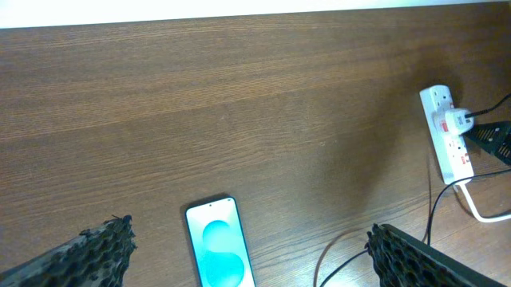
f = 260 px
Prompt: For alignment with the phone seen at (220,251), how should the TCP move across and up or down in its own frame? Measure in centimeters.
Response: left by 5.1cm; down by 23.1cm

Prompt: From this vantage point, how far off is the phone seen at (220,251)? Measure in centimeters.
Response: approx. 37.3cm

